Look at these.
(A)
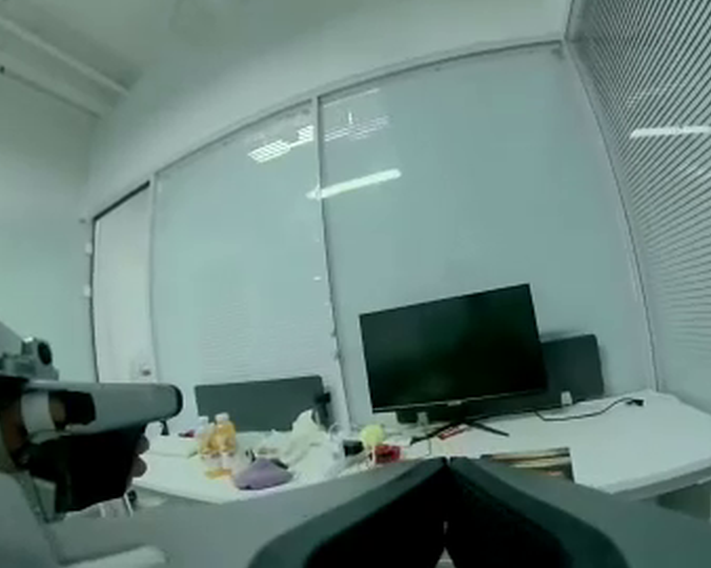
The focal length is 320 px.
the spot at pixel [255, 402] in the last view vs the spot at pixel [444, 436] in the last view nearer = The spot at pixel [444, 436] in the last view
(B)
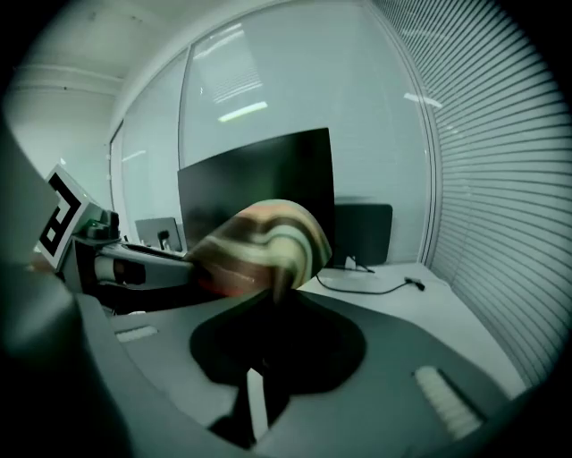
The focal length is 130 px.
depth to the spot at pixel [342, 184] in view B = 45.7 cm
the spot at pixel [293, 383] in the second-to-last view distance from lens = 134.4 cm
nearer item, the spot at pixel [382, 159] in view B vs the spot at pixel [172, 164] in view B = The spot at pixel [382, 159] in view B
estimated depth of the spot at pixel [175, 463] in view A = 107.6 cm
